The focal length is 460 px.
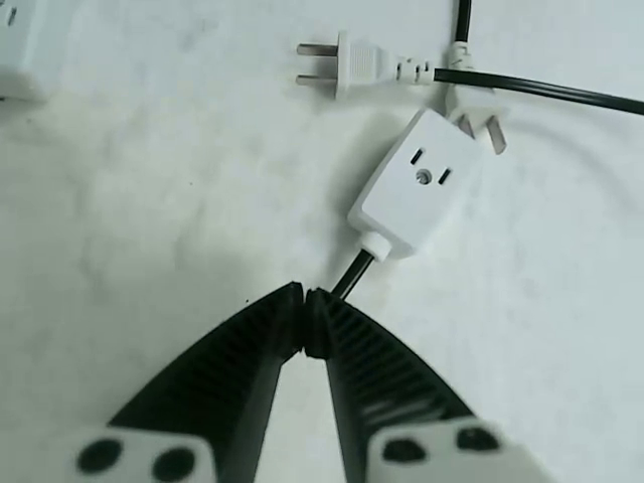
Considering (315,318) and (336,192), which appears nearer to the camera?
(315,318)

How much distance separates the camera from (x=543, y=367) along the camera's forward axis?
0.575ft

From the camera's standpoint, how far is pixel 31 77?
153 millimetres

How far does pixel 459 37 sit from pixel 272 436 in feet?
0.581

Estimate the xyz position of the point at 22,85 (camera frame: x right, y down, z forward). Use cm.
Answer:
(-9.8, -5.1, 15.3)

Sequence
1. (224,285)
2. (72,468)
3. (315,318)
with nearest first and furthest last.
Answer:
(72,468), (315,318), (224,285)

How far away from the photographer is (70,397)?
148mm

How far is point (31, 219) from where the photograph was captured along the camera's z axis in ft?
0.516

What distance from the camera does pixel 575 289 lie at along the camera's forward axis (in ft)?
0.604

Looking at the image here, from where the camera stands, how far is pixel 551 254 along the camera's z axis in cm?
18.5

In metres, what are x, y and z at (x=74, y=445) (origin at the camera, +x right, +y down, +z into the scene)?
(-0.039, 0.033, 0.074)

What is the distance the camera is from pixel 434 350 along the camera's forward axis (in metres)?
0.170

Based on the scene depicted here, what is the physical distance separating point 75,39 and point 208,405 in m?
0.153

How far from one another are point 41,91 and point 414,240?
0.139m

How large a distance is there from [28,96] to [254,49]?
0.083m

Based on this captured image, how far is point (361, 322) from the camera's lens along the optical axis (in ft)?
0.381

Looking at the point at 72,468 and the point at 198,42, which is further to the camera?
the point at 198,42

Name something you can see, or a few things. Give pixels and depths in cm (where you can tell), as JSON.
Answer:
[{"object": "black cord", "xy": [352, 272]}, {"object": "loose plug", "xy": [354, 62], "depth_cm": 17.8}]
